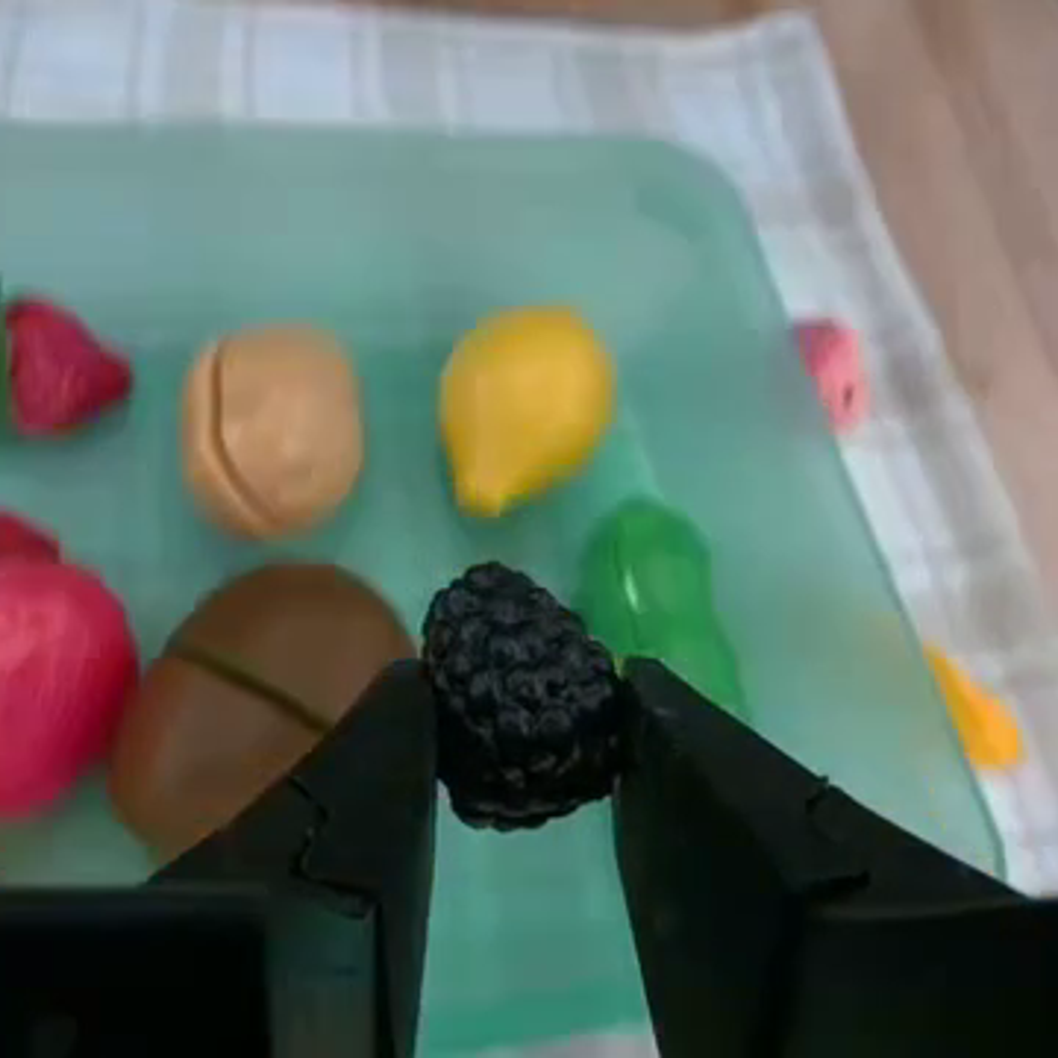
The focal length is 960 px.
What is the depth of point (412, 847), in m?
0.077
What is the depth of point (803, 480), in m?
0.202
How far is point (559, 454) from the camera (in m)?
0.230
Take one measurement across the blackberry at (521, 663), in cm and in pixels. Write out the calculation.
Physical size ≈ 3.0 cm
Edges: (507, 566), (545, 824)
Size in pixels = √((545 − 507)² + (824 − 566)²) = 261 px
